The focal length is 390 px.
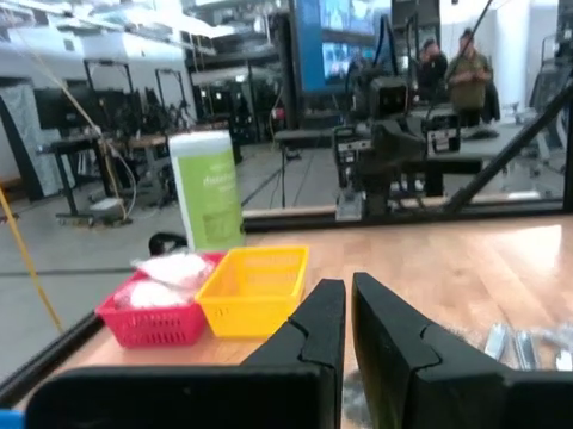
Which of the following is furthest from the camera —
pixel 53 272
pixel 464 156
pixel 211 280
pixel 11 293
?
pixel 53 272

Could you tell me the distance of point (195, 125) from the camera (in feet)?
16.861

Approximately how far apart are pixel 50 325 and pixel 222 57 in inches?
152.47

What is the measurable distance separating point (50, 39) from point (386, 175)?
5.852 m

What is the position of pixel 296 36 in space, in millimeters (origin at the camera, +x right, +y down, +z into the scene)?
(34, -564, 1224)

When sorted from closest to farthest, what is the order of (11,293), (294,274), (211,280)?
(211,280) < (294,274) < (11,293)

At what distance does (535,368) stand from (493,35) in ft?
14.031

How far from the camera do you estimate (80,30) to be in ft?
16.824

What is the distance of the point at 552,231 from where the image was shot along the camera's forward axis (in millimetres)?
615

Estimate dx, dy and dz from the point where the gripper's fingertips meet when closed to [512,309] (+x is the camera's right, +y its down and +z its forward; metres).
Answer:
(0.240, 0.088, 0.313)

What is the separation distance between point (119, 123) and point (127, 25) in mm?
1604

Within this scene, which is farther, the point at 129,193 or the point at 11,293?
the point at 129,193

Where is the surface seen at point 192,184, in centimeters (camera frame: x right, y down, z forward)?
(-15.9, -5.2, 67.1)

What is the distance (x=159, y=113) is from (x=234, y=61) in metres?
1.179

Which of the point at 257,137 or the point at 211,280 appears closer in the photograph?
the point at 211,280

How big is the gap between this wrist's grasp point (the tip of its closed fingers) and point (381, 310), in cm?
2.9

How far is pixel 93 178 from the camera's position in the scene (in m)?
5.253

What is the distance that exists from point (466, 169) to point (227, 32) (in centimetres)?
471.8

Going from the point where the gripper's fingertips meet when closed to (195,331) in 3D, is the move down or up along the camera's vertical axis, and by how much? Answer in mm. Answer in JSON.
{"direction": "down", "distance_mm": 114}

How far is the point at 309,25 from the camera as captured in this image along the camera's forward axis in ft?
4.047

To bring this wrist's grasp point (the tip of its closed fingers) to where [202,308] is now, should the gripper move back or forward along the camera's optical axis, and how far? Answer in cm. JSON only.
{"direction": "forward", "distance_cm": 31.6}

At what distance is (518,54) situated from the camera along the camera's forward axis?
145.59 inches

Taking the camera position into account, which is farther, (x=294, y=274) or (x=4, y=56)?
(x=4, y=56)

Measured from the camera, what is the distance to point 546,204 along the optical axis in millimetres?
707

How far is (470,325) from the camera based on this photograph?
1.325 ft

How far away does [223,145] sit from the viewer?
0.678m

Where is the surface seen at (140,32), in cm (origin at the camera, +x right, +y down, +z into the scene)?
(-189.8, -237.3, 514.7)
